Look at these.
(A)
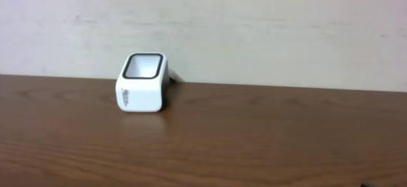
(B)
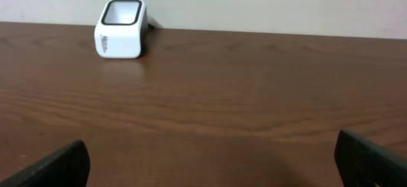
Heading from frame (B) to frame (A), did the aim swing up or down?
Up.

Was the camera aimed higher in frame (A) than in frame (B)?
Yes.

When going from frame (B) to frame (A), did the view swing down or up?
Up.

